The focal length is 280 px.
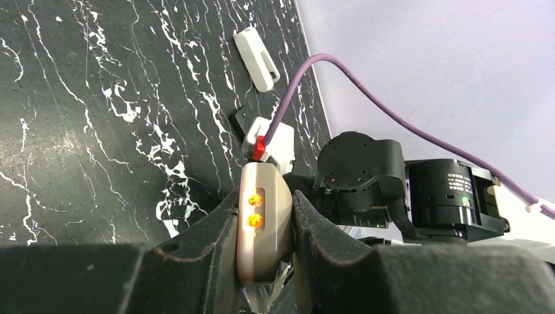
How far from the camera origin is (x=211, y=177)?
0.38 meters

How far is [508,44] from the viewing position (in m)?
0.57

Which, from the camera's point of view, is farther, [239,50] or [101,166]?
[239,50]

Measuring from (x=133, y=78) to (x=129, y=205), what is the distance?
138 millimetres

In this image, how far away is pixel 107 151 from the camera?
0.28 m

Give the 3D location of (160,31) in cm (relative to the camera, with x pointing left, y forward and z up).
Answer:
(14.1, 35.2, 16.1)

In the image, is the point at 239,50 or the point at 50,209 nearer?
the point at 50,209

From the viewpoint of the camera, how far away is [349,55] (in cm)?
73.8

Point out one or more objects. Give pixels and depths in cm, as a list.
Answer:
- beige remote control (269, 226): 10.3 cm

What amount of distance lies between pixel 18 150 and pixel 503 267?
0.30 meters

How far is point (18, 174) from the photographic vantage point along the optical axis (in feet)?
0.72

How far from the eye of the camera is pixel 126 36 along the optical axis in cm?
31.2

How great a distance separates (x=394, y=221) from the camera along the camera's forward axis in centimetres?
27.0

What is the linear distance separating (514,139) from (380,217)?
536 mm

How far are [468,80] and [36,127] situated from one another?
75.3cm

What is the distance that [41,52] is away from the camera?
24.3cm

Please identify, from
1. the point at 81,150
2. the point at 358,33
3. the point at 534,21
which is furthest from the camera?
the point at 358,33

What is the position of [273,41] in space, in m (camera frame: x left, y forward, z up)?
(-0.002, 0.582, 0.244)
